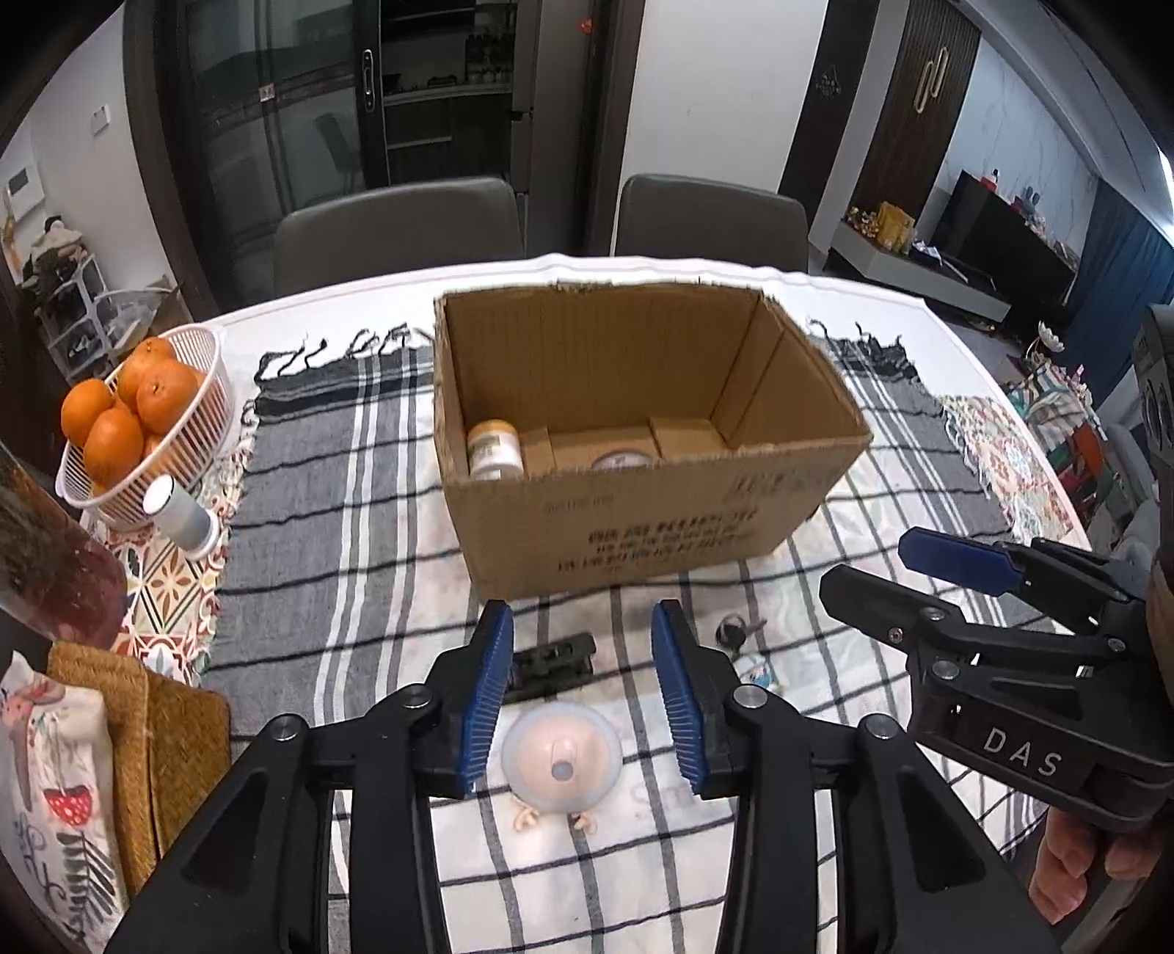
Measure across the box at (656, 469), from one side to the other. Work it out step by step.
Actual size: about 19.6 cm
Edge pixels: (632, 286), (670, 571)
Size in pixels = sqrt((670 - 632)^2 + (571 - 286)^2) = 288 px
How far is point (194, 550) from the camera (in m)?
0.286
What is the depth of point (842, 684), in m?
0.287
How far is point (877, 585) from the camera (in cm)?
11.5
